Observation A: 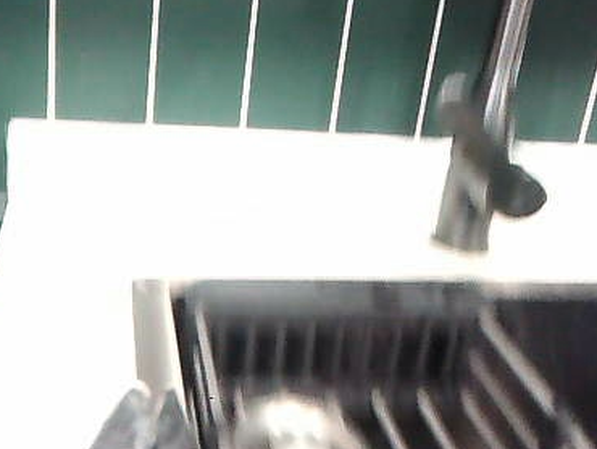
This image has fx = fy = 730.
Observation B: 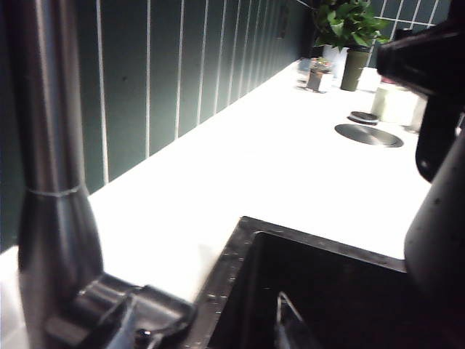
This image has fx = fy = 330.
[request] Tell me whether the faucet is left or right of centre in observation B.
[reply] left
